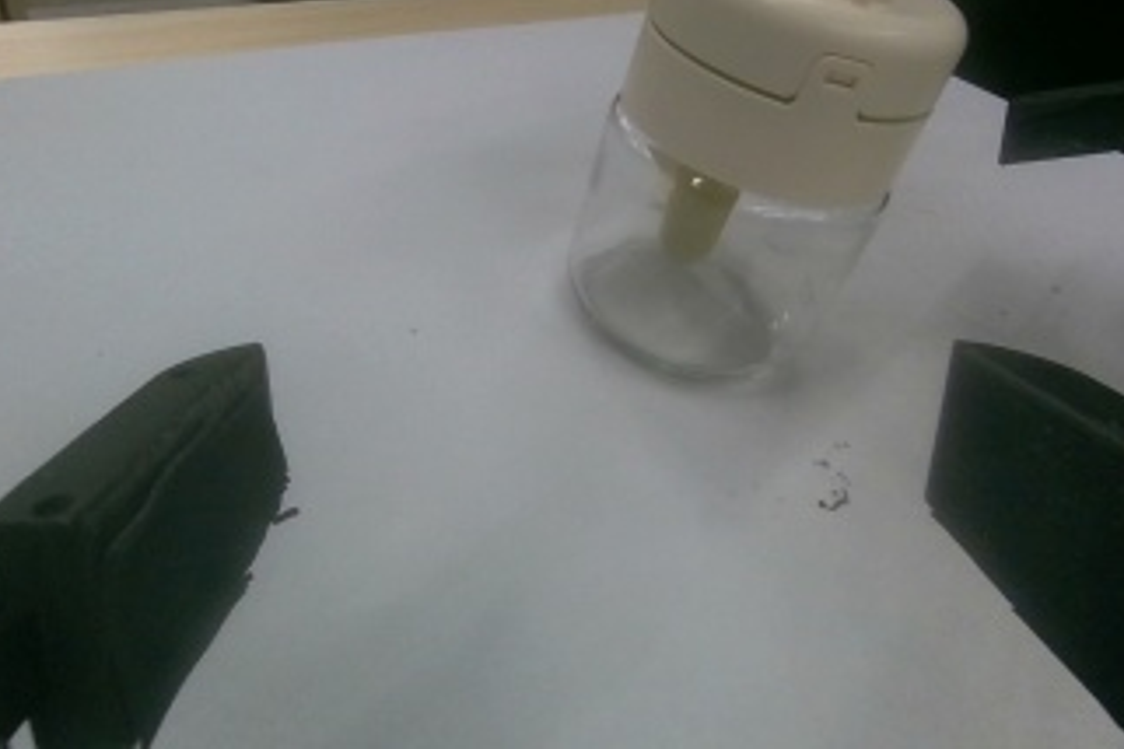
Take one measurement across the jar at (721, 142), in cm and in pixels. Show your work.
Real size ≈ 7.6 cm
Edge pixels: (621, 93), (875, 217)
Size in the image = √((875 - 621)² + (217 - 93)²) = 283 px
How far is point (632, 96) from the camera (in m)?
0.20
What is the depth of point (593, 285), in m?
0.23
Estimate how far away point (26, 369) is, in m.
0.19
